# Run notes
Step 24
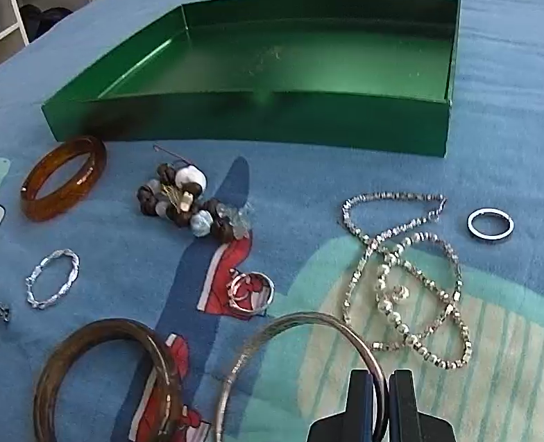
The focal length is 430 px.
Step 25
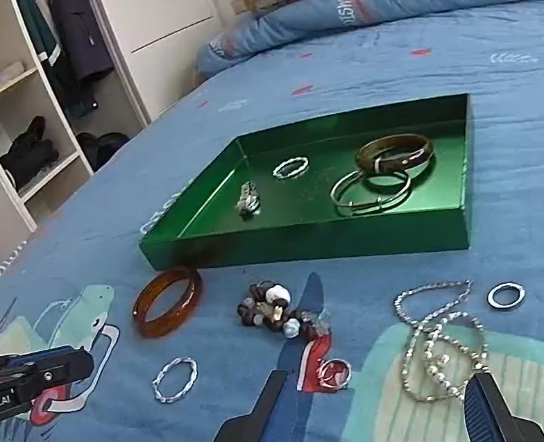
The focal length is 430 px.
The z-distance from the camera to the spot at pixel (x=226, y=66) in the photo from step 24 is 13.6 in.
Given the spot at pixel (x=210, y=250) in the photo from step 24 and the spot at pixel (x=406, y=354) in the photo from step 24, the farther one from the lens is the spot at pixel (x=210, y=250) in the photo from step 24.
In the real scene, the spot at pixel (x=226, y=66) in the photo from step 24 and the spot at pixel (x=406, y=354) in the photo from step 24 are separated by 11.1 in, point to point.
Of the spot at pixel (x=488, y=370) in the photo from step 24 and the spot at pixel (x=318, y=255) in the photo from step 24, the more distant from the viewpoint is the spot at pixel (x=318, y=255) in the photo from step 24.
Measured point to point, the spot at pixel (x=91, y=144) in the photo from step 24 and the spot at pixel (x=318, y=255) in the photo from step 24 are 7.9 in apart.
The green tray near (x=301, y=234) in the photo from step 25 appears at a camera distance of 12.4 in.
